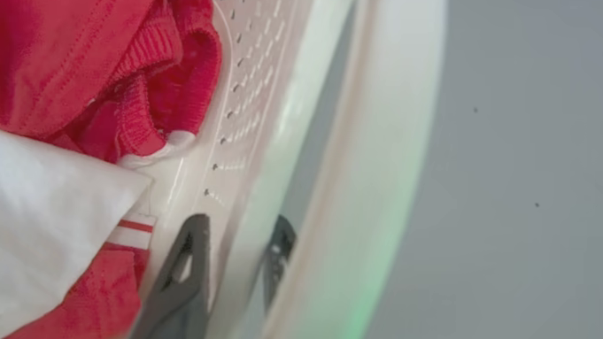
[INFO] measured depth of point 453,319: 24.6 centimeters
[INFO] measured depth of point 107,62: 17.1 centimeters
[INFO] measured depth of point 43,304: 15.7 centimeters
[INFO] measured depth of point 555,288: 25.4 centimeters
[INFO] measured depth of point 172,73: 19.5 centimeters
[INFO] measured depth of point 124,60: 17.5 centimeters
